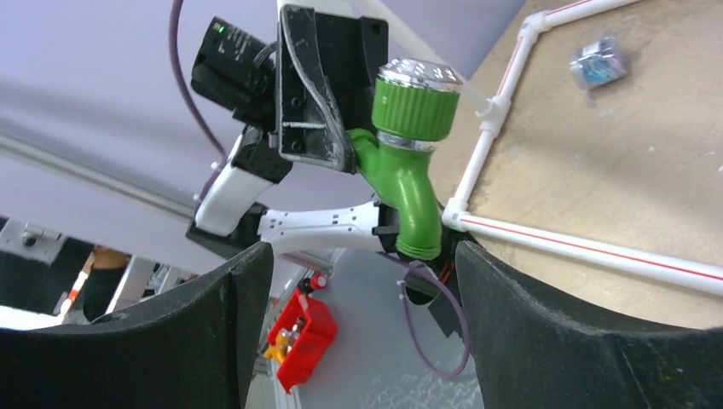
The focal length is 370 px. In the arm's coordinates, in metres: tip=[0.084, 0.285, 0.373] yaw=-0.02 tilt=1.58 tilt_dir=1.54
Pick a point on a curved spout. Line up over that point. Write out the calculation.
Curved spout: pixel (392, 166)
Where the gripper would land: (680, 390)
Gap right in the image: about 0.012 m (as if seen from straight overhead; perspective puts the point's pixel left of the landing spot)
Gap up in the image: about 0.041 m
Image right, in the arm's axes = (cos(yaw), sin(yaw)) = (cos(-0.02), sin(-0.02)) = (1.000, -0.020)
Image up, in the arm's axes = (-sin(yaw), cos(yaw)) = (0.020, 1.000)
Move = gap right * image right + gap up * image up = 0.012 * (1.000, -0.020) + 0.041 * (0.020, 1.000) = (0.013, 0.041) m
Goal = tip + move = (0.084, 0.285) + (0.013, 0.041) = (0.097, 0.326) m
Length of the move = sqrt(0.013^2 + 0.041^2) = 0.043 m
Lined up already (within 0.02 m)? 0.043 >= 0.02, so no
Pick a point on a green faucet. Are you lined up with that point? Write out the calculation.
Green faucet: pixel (418, 84)
Where the gripper would land: (680, 390)
Gap right in the image: about 0.046 m (as if seen from straight overhead; perspective puts the point's pixel left of the landing spot)
Gap up in the image: about 0.052 m
Image right, in the arm's axes = (cos(yaw), sin(yaw)) = (cos(-0.02), sin(-0.02)) = (1.000, -0.020)
Image up, in the arm's axes = (-sin(yaw), cos(yaw)) = (0.020, 1.000)
Move = gap right * image right + gap up * image up = 0.046 * (1.000, -0.020) + 0.052 * (0.020, 1.000) = (0.047, 0.051) m
Goal = tip + move = (0.084, 0.285) + (0.047, 0.051) = (0.131, 0.336) m
Length of the move = sqrt(0.047^2 + 0.051^2) = 0.069 m
Lined up (within 0.02 m)? 0.069 >= 0.02, so no
